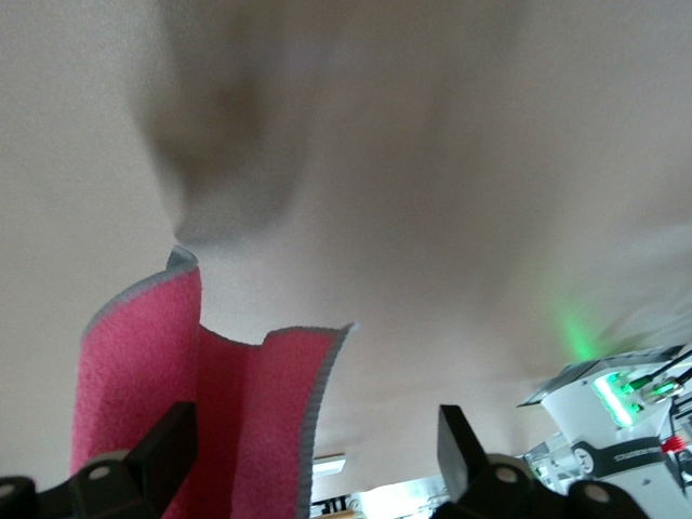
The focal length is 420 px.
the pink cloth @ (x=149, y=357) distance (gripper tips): 7.3 cm
